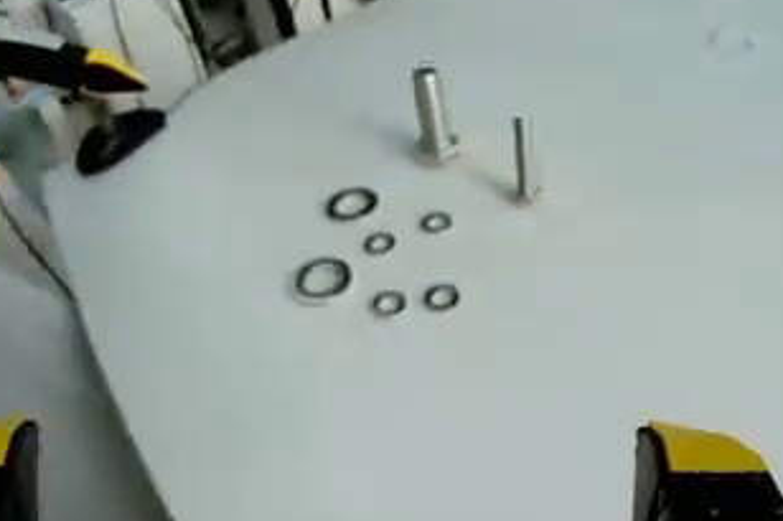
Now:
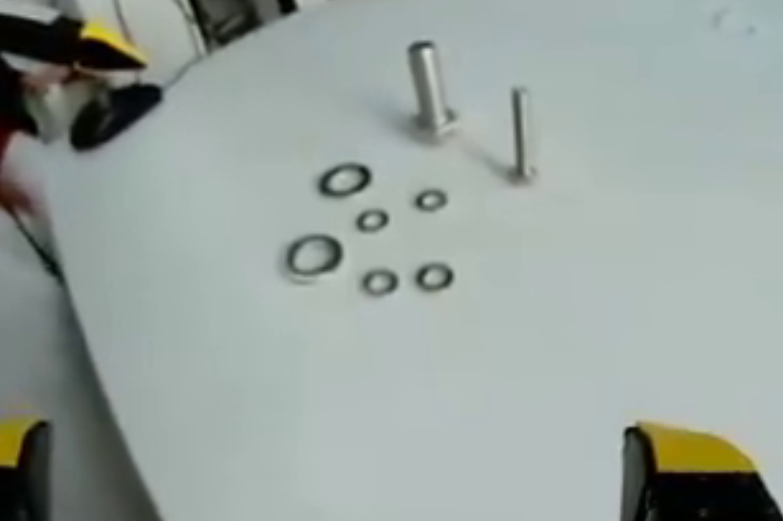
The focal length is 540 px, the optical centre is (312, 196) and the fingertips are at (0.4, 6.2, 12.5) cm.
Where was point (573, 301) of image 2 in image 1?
[577, 316]
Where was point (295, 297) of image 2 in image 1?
[305, 318]
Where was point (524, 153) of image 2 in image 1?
[526, 175]
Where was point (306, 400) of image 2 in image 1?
[318, 418]
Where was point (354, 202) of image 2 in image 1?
[361, 225]
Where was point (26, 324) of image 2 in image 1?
[39, 345]
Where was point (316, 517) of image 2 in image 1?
out of view
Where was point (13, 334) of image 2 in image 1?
[27, 355]
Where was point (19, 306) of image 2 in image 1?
[31, 328]
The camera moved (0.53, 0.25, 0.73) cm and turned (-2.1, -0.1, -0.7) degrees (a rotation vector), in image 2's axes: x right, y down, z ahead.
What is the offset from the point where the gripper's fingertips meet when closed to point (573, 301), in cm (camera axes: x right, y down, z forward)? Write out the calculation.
Same point in image 1: (577, 316)
Lens distortion: too large to triangulate
Estimated depth ≈ 22.9 cm
Right of the camera ≈ 12.2 cm
Down from the camera ≈ 4.9 cm
From the fingertips = (right, down, depth) - fingertips = (12.2, 4.9, 22.9) - (0.4, 6.2, 12.5) = (11.8, -1.3, 10.4) cm
If I closed now, would that point be between the fingertips? no
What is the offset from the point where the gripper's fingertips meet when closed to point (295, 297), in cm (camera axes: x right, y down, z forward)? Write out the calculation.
Same point in image 1: (305, 318)
Lens distortion: small
With the camera's turn undone = (305, 318) rotated by (2.1, 0.1, 0.7) degrees = (305, 297)
Parallax in x = 305 - 295 = 10 px
Pixels from centre = 305 - 312 = -7 px
Depth = (focal length * move right - pixels from centre * move ahead) / parallax = (540 * 0.53 - (-7) * 0.73) / 10 = (286.2 - (-5.11)) / 10 = 291.31 / 10 = 29.1 cm
Right of the camera = (x - centre x) * depth / focal length = (295 - 312) * 29.1 / 540 = -0.9 cm
Down from the camera = (y - centre y) * depth / focal length = (297 - 196) * 29.1 / 540 = 5.4 cm
From the fingertips = (right, down, depth) - fingertips = (-0.9, 5.4, 29.1) - (0.4, 6.2, 12.5) = (-1.3, -0.8, 16.6) cm
If I closed now, would that point be between the fingertips? no
